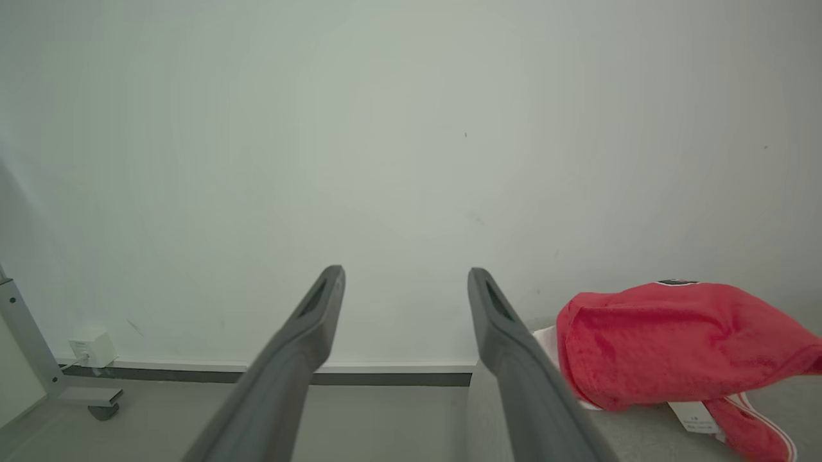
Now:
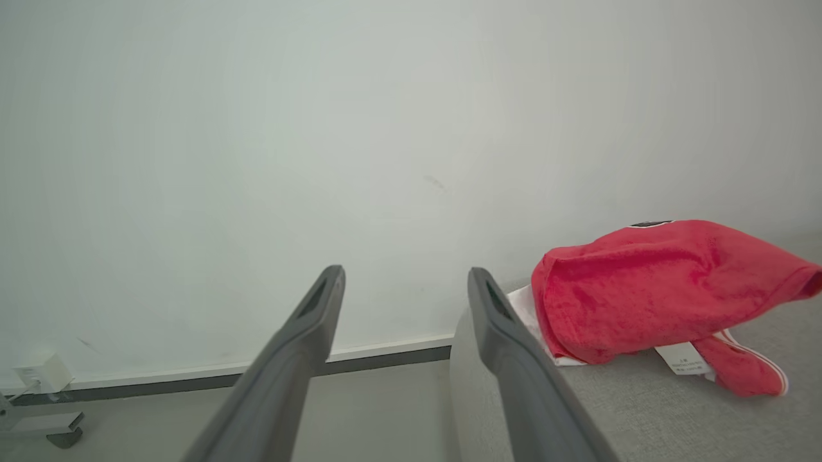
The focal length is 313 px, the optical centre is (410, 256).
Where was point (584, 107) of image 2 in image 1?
[624, 157]
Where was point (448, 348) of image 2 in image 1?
[468, 375]
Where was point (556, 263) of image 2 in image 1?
[581, 310]
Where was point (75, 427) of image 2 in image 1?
[114, 402]
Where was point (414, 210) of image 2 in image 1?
[448, 239]
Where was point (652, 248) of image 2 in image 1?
[674, 308]
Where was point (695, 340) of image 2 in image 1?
[706, 400]
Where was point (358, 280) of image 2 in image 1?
[388, 298]
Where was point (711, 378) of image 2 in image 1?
[721, 439]
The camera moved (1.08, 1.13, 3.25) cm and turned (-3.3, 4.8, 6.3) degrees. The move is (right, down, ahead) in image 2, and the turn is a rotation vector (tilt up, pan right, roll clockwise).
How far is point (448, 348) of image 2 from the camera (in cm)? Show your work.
Match in image 1: (468, 375)
Lens distortion: small
Without the rotation = (468, 375) rotated by (3.3, -4.8, -6.3) degrees = (452, 348)
Disparity in x = 452 - 448 = 4 px, too small to triangulate
Depth ≈ 76.1 cm
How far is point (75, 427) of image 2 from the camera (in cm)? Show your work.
Match in image 1: (114, 402)
Lens distortion: too large to triangulate
Depth ≈ 64.2 cm
